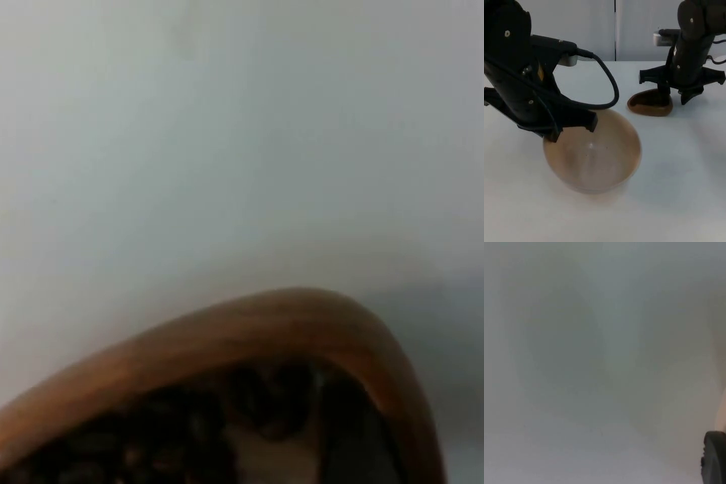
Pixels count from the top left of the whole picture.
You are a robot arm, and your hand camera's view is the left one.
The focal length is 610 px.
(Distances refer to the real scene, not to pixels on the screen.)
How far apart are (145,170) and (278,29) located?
0.04m

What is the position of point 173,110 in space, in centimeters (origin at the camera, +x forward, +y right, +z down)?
(13.1, -1.5, -2.8)

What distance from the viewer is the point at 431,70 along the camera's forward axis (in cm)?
13.0

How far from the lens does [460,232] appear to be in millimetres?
130

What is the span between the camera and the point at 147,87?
0.13 m

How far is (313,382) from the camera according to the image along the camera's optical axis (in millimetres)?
107

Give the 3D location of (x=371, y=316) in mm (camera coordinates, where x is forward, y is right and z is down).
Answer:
(129, 27, 16)

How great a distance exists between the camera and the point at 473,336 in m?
0.13

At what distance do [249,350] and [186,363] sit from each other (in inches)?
0.45

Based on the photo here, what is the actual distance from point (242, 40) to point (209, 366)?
0.225 ft

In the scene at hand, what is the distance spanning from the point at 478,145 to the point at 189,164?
6.0 cm

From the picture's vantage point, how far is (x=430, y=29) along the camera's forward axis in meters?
0.13

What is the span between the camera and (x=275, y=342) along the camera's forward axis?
0.348 ft

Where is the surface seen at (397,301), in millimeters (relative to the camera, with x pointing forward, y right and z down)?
(130, 33, 13)

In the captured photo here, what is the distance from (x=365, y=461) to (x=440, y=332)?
0.165 ft

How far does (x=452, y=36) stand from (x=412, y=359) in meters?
0.07

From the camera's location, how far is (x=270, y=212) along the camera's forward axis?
0.13 meters

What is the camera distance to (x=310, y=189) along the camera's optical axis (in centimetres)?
13.0
